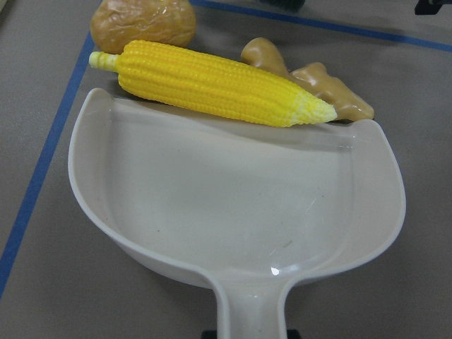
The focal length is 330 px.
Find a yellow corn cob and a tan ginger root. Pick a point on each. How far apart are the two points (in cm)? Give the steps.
Yellow corn cob: pixel (184, 78), depth ≈ 25.8 cm
Tan ginger root: pixel (259, 53), depth ≈ 28.7 cm
Offset in the image plane ≈ 6.8 cm
Depth offset = 28.7 - 25.8 = 2.9 cm
Straight-line distance = √(offset in the image plane² + depth offset²) = √(6.8² + 2.9²) = 7.4 cm
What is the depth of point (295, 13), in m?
0.36
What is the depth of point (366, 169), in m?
0.27
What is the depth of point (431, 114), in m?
0.32
